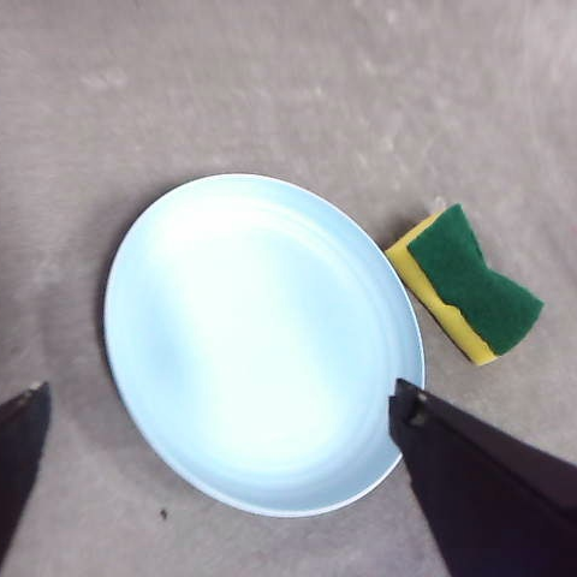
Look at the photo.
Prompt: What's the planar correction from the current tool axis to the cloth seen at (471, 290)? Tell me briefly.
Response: Go 17.2 centimeters to the right and 6.1 centimeters down.

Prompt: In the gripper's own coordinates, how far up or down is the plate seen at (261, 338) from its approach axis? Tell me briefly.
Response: Move the gripper 7.1 centimeters down.

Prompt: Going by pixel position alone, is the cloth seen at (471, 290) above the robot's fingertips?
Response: Yes.

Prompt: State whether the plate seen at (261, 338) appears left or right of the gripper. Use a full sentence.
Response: Aligning the TCP with the plate requires a shift to the right.

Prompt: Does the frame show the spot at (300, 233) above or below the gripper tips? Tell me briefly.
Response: In the frame, the spot at (300, 233) is above the gripper tips.

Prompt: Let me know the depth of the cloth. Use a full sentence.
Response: The picture puts the cloth at a depth of 37.9 centimeters.

